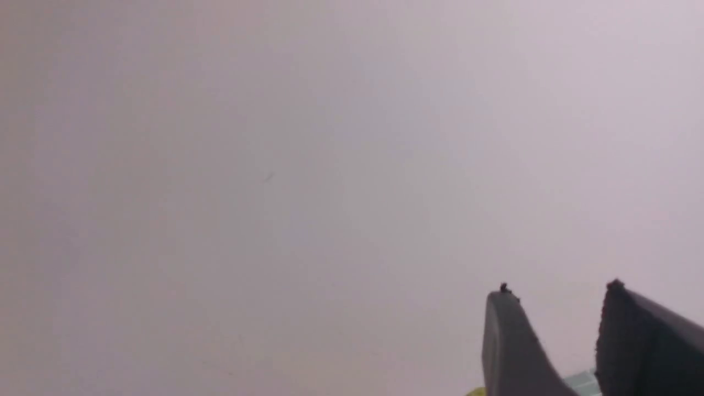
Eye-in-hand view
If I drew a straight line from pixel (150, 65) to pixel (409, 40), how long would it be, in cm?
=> around 30.2 centimetres
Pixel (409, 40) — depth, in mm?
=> around 599 millimetres
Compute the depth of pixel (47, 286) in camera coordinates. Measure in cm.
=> around 63.0 centimetres
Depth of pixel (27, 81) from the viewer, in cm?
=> around 56.6 centimetres
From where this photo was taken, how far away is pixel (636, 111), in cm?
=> around 65.2 centimetres
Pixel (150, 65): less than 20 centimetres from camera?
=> no
